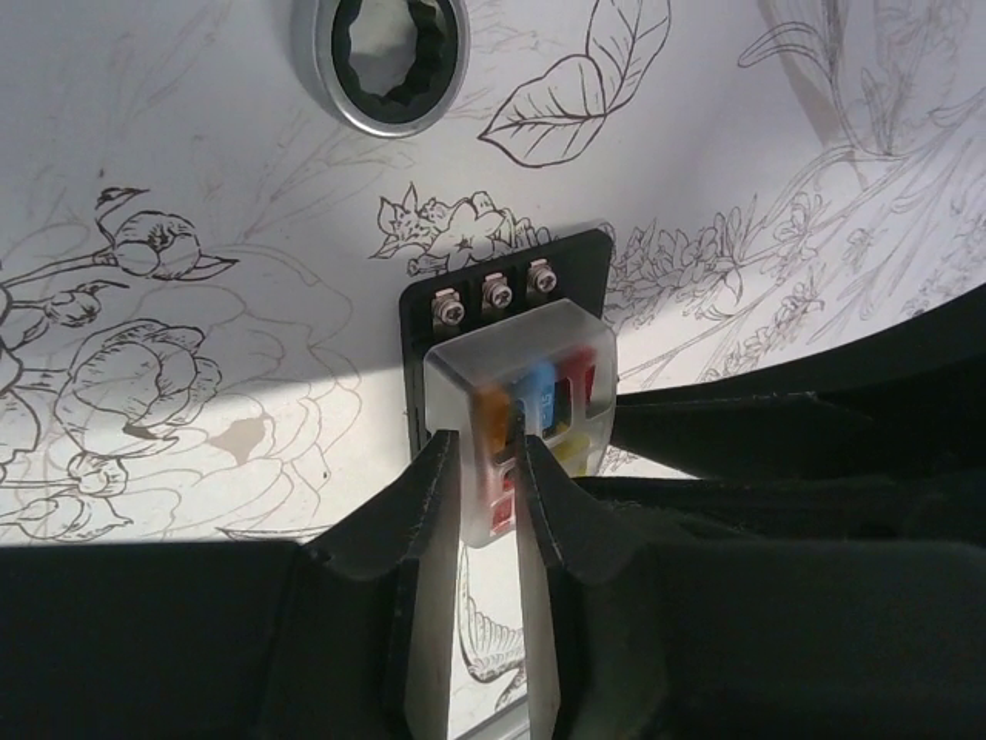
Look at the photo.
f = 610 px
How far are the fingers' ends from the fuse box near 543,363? roughly 0.028m
